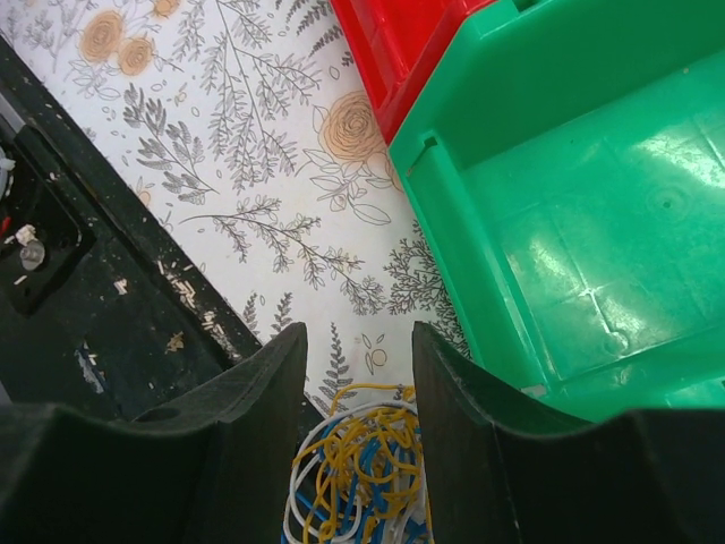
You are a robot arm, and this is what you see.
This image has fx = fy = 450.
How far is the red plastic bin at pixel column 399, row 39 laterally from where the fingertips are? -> 0.6 inches right
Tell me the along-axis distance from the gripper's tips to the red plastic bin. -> 3.8 inches
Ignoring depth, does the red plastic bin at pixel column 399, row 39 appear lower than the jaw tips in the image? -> no
